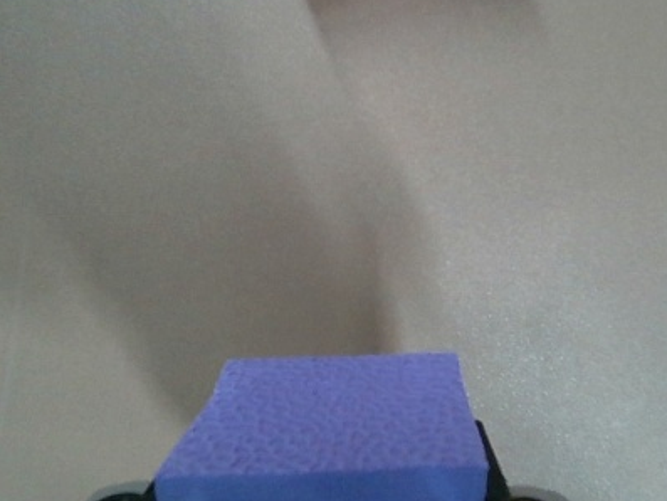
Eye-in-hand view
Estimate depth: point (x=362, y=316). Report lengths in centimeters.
20.7 cm from the camera.
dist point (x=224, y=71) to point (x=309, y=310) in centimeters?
Around 7.7 cm, point to point.
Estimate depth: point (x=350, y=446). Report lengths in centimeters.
Around 12.3 cm.
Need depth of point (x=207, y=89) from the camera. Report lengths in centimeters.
I'd say 19.6 cm.
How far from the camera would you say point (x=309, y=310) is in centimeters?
20.7 cm.
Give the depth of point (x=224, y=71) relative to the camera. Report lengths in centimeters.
19.5 cm from the camera.
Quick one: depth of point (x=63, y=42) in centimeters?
It's about 19.5 cm away.
